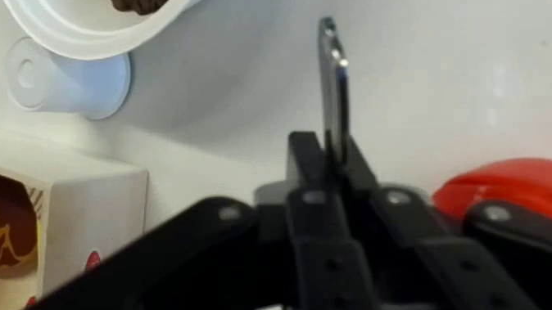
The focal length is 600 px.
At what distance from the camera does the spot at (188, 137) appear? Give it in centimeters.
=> 28.9 cm
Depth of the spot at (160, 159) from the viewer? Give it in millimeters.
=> 300 mm
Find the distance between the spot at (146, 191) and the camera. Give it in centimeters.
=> 30.6 cm
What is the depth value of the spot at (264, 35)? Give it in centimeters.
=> 26.1 cm
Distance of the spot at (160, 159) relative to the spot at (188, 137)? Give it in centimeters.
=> 2.2 cm
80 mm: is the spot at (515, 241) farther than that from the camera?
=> yes
